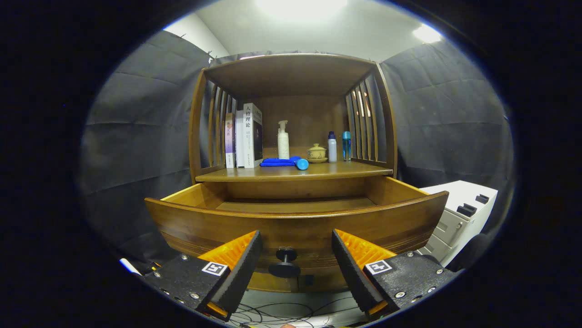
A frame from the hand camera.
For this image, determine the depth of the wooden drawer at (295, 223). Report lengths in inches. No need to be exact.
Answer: 5 in
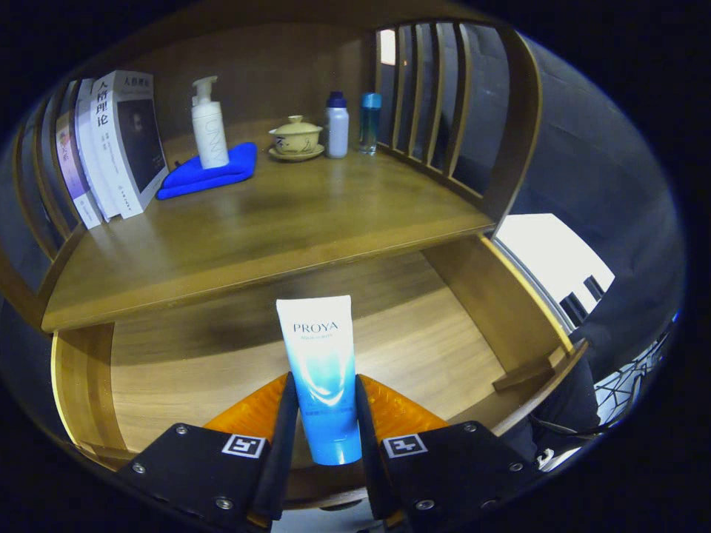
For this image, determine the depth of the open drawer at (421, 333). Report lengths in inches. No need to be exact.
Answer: 10 in
